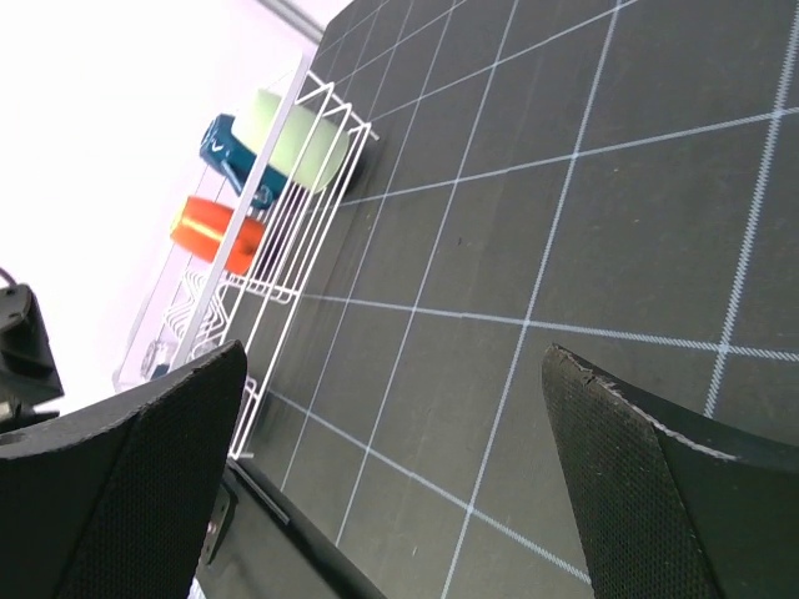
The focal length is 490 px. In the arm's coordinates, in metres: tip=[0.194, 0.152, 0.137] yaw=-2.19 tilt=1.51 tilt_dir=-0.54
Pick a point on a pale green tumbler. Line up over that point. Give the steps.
Pale green tumbler: at (251, 125)
Where the gripper would land: (618, 444)
Error right in the picture ≈ -0.228 m
Error up in the picture ≈ 0.349 m
Picture right, in the arm's axes = (cos(yaw), sin(yaw)) = (cos(-2.19), sin(-2.19)) = (-0.580, -0.814)
Picture up, in the arm's axes = (-sin(yaw), cos(yaw)) = (0.814, -0.580)
Move = error right × picture right + error up × picture up = -0.228 × (-0.580, -0.814) + 0.349 × (0.814, -0.580) = (0.416, -0.017) m
Target = tip + move = (0.194, 0.152) + (0.416, -0.017) = (0.610, 0.135) m
Distance to move = √(0.416² + (-0.017)²) = 0.416 m
Lined up already (within 0.02 m)? 0.416 ≥ 0.02, so no
